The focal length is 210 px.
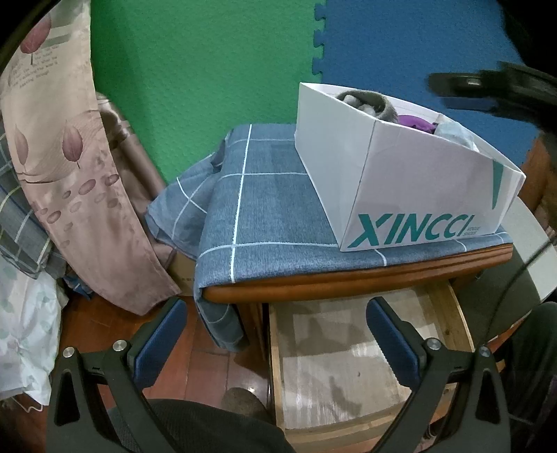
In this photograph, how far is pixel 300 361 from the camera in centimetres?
31.0

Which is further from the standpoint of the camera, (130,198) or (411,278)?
(130,198)

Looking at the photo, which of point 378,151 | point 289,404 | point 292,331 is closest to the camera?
point 378,151

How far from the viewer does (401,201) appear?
14.5 centimetres

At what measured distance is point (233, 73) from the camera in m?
0.40

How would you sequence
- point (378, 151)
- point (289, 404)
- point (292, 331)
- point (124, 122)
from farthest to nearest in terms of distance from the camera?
point (124, 122) > point (292, 331) > point (289, 404) > point (378, 151)

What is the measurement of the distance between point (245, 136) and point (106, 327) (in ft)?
2.58

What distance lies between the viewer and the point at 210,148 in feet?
1.72

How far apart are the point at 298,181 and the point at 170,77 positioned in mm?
471

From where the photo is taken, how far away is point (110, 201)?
0.40m

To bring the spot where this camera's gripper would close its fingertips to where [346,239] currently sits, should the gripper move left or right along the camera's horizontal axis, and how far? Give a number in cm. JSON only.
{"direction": "right", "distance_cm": 5.7}

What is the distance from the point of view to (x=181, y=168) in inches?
21.67

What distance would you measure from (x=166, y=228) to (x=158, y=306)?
327 mm

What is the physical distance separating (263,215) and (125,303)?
0.57 meters

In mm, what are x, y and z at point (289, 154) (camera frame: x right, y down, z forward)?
(19, -129, 318)

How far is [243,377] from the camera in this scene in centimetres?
49.7

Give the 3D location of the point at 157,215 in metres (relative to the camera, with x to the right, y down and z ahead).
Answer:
(-0.289, -0.052, 0.461)

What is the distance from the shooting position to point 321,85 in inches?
10.13

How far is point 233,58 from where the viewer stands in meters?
0.37

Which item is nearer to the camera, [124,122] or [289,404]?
[289,404]

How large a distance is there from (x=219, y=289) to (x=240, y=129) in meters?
0.36

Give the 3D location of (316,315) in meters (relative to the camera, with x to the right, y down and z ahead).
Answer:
(0.073, 0.143, 0.369)

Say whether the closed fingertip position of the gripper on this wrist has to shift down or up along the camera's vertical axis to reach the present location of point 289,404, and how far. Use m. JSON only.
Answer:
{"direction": "down", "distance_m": 0.226}

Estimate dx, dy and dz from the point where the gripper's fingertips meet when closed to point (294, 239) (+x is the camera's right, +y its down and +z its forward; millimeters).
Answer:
(16, -32, 57)

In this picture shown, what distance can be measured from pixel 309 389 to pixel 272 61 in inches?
26.07

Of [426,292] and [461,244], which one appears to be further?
[426,292]

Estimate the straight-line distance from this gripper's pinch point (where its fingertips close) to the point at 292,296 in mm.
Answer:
47
